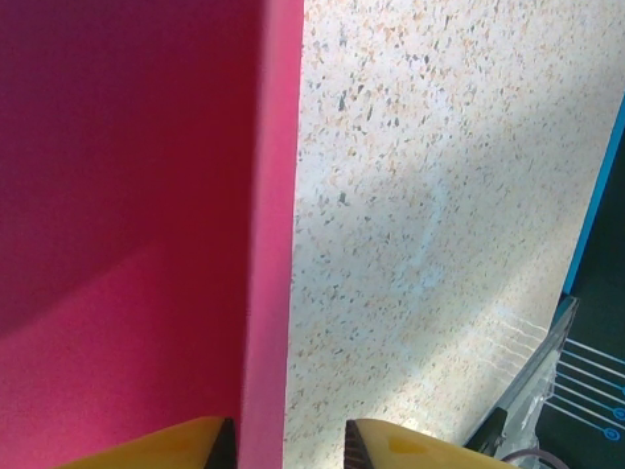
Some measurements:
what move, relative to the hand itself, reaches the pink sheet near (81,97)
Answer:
1.5 in left; 2.2 in up; 1.1 in forward
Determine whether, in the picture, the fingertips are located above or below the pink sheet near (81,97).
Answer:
below
